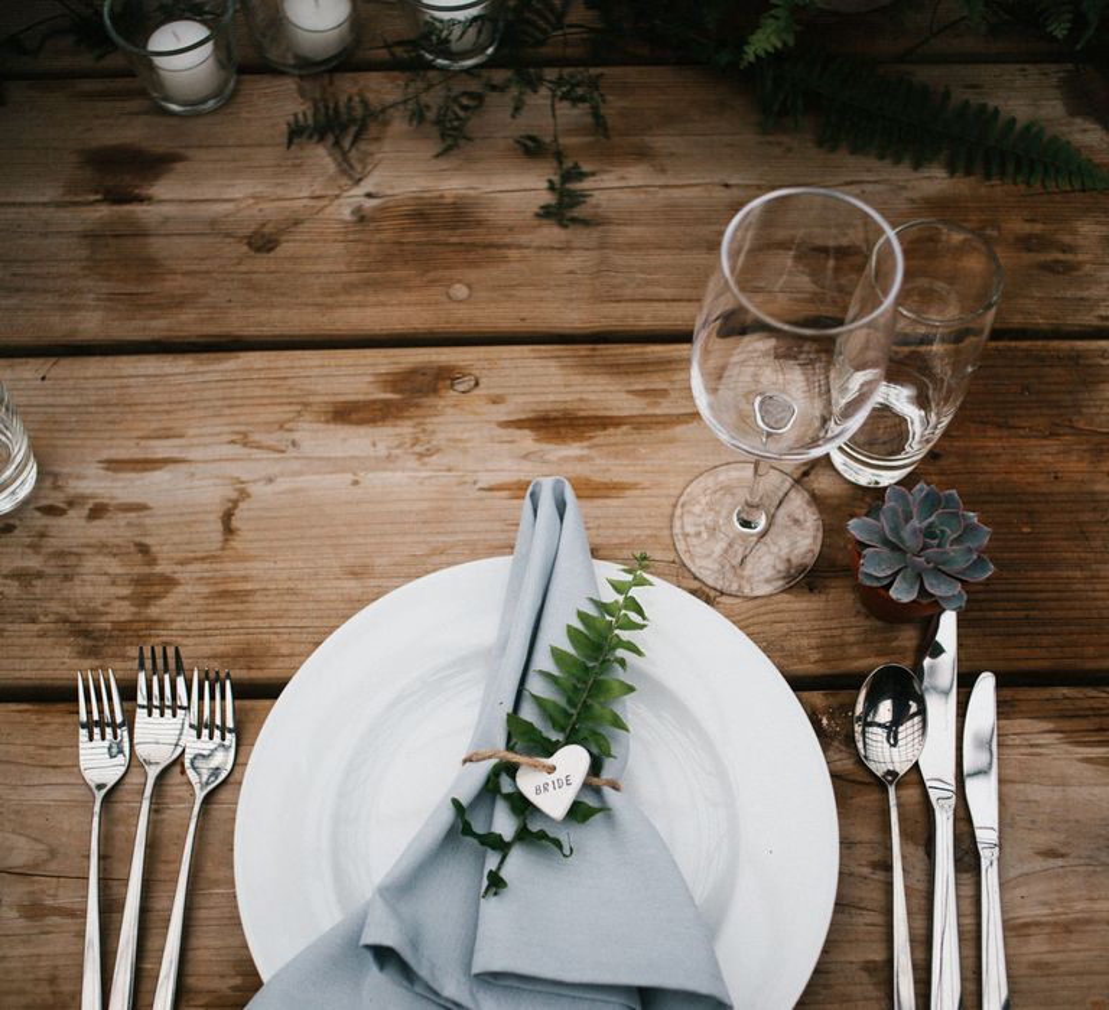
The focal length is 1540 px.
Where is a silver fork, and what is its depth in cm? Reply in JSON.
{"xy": [202, 779], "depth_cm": 71.0}
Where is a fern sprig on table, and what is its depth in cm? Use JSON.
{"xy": [569, 713], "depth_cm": 67.6}
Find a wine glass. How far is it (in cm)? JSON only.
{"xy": [783, 375], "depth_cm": 68.3}
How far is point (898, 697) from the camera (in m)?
0.723
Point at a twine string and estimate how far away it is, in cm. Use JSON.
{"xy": [535, 763], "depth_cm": 66.2}
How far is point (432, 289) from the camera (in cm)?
86.0
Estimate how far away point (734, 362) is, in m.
0.677
